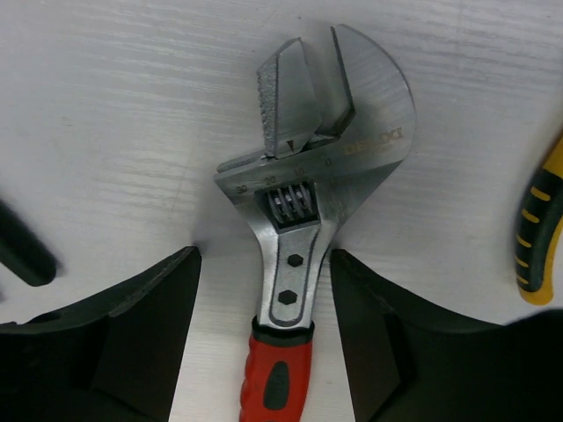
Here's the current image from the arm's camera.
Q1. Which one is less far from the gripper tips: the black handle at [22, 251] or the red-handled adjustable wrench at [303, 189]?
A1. The red-handled adjustable wrench

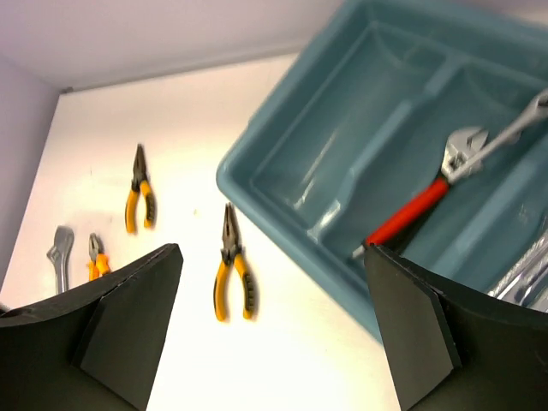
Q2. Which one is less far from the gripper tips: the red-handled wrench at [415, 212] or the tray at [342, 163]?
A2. The red-handled wrench

